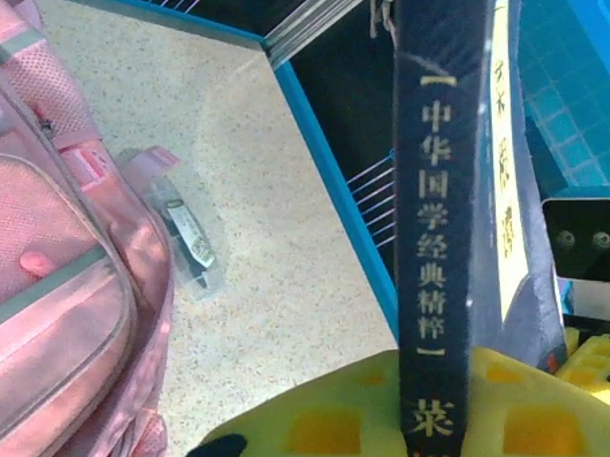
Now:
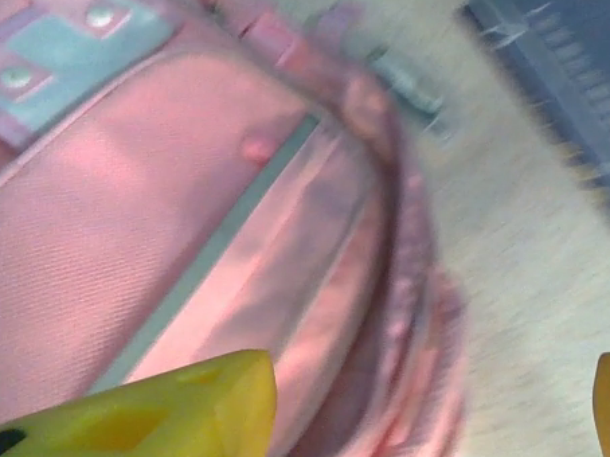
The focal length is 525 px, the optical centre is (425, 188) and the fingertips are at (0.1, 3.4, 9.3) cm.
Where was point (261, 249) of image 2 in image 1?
[2, 354]
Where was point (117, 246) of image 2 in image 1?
out of view
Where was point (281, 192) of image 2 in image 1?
[44, 308]
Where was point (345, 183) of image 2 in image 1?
[104, 317]
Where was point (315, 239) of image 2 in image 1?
[56, 359]
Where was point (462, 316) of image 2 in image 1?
out of view
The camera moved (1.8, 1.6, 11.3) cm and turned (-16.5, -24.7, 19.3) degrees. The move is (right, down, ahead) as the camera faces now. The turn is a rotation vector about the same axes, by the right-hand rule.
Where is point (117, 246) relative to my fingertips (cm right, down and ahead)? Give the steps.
Same point in image 1: out of view, so can't triangulate
Estimated depth ≈ 24.5 cm
Right of the camera ≈ -14.6 cm
Down from the camera ≈ 2.7 cm
From the fingertips = (right, down, depth) - fingertips = (-14.6, 2.7, 24.5) - (0.1, 3.4, 9.3) = (-14.7, -0.7, 15.2) cm
Between the fingers? no
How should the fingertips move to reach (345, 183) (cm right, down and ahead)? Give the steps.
Same point in image 1: (104, 317)
Lens distortion: too large to triangulate
Estimated depth ≈ 28.9 cm
Right of the camera = (x - centre x) * depth / focal length = (345 - 425) * 28.9 / 525 = -4.4 cm
Down from the camera = (y - centre y) * depth / focal length = (183 - 188) * 28.9 / 525 = -0.3 cm
From the fingertips = (right, down, depth) - fingertips = (-4.4, -0.3, 28.9) - (0.1, 3.4, 9.3) = (-4.5, -3.7, 19.6) cm
Between the fingers? no
